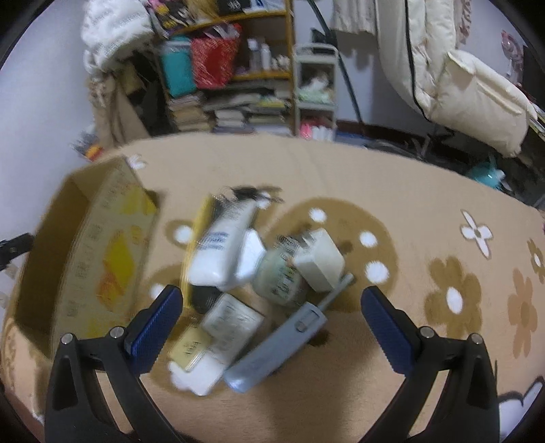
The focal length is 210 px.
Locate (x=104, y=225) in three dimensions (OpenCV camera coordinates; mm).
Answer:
(-180, -1, 173)

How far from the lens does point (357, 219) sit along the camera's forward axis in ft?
0.849

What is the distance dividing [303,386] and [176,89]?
46.67 inches

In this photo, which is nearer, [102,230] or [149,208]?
[102,230]

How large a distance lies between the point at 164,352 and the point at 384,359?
0.762ft

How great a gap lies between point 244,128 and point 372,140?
0.777 meters

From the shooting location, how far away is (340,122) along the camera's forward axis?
1146 millimetres

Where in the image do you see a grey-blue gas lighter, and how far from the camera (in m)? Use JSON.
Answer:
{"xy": [276, 344], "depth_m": 0.165}

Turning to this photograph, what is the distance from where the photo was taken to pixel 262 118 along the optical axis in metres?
0.996

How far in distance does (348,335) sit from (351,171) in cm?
25.4

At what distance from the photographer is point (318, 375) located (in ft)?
0.522

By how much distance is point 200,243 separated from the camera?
0.205 meters

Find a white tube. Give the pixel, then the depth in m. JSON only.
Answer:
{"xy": [221, 245], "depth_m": 0.193}

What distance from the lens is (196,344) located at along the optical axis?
0.570ft

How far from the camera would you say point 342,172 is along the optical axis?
323mm

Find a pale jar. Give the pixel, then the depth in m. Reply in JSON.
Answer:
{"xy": [279, 276], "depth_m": 0.187}

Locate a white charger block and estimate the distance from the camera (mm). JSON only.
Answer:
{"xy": [320, 259], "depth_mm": 190}

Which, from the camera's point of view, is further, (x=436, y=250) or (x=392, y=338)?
(x=436, y=250)

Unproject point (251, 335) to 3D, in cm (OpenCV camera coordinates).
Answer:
(-1.9, 10.5, 18.2)

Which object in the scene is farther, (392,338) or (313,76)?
(313,76)

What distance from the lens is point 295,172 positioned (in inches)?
12.91
